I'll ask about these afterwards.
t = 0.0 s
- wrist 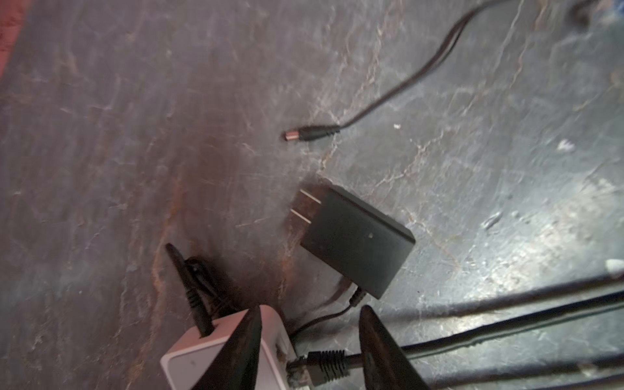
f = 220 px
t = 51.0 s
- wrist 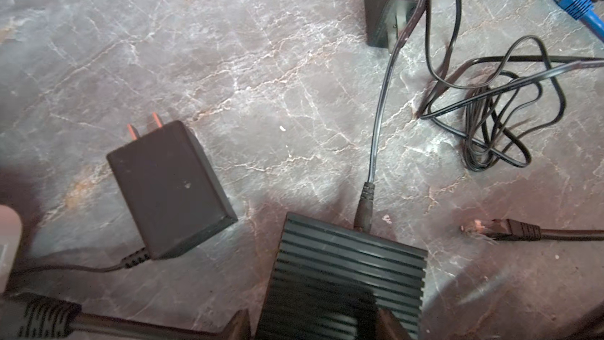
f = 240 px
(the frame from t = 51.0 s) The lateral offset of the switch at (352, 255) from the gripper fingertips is 1.8 centimetres right.
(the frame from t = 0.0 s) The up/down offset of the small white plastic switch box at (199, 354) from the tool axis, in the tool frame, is 4.6 centimetres down.
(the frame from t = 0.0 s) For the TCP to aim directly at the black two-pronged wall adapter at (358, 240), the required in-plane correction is 2.6 centimetres right and 1.8 centimetres up.
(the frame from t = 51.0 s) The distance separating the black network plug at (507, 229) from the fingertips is 12.3 centimetres.
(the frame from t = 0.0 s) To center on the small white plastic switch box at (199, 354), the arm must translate left.
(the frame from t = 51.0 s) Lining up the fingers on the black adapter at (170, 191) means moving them 6.1 centimetres left and 3.9 centimetres up.
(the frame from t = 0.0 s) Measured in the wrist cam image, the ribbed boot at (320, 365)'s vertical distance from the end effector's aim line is 4.6 centimetres down.
